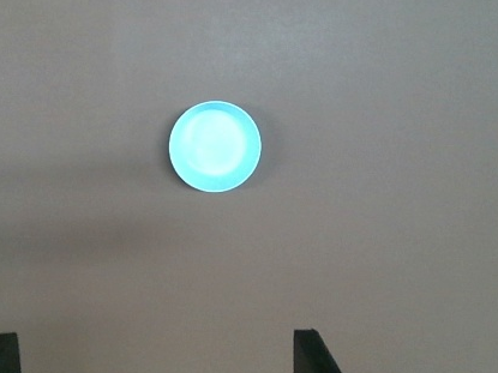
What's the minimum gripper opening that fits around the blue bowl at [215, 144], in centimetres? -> 12 cm
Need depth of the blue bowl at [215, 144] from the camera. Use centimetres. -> 64 cm
